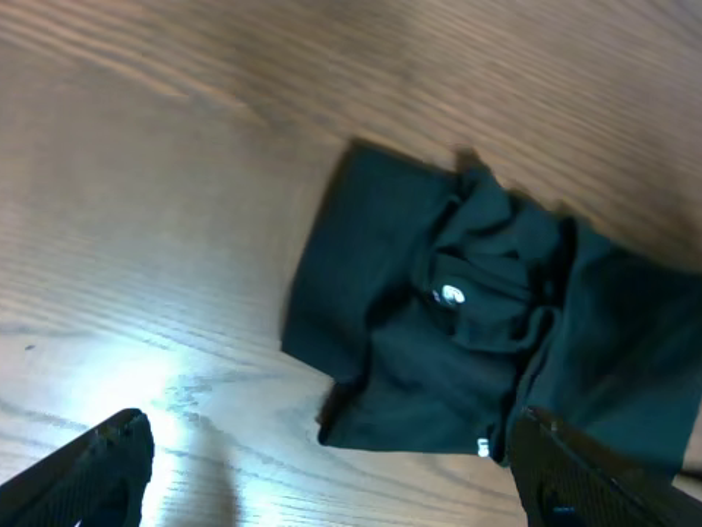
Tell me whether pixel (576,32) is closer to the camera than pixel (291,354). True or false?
false
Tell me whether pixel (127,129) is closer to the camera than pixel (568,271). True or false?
true
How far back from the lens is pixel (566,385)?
about 16.1 in
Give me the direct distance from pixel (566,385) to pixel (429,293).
about 6.0 in
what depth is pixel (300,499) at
about 15.2 in
